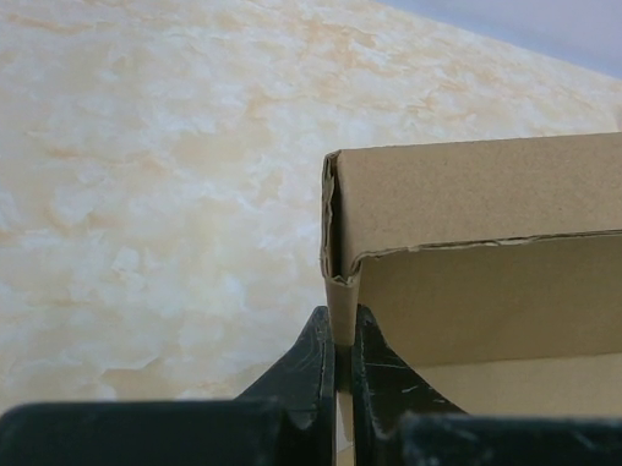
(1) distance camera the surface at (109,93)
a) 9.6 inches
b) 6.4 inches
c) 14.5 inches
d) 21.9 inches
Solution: c
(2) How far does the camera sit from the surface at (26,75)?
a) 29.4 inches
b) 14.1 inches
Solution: b
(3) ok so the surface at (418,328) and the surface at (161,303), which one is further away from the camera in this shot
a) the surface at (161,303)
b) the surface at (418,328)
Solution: a
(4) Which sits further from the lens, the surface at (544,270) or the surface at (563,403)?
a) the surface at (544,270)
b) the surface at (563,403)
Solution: b
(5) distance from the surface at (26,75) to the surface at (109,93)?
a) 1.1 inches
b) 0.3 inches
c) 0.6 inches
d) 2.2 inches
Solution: d
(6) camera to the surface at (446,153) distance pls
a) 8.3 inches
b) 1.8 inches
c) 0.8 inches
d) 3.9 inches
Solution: d
